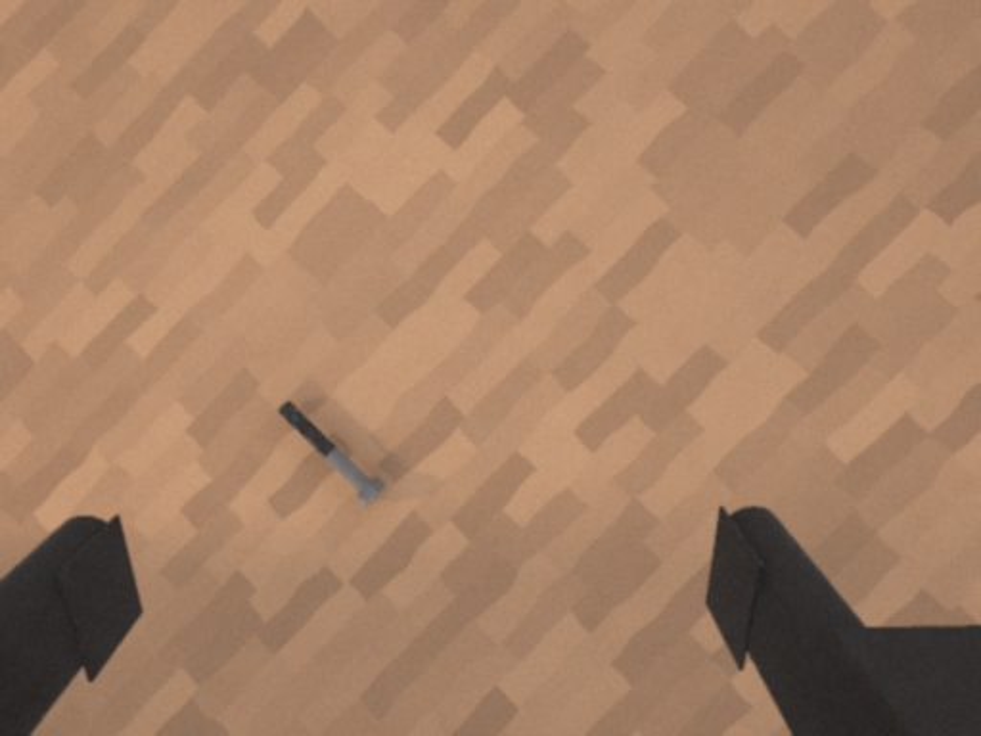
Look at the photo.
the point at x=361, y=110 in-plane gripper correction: 1.1 in left, 3.1 in up
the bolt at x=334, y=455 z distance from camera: 7.0 in
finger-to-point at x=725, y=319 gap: 4.5 in
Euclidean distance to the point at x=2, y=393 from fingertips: 6.8 in
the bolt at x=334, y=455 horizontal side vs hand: left
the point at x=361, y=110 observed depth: 7.5 in
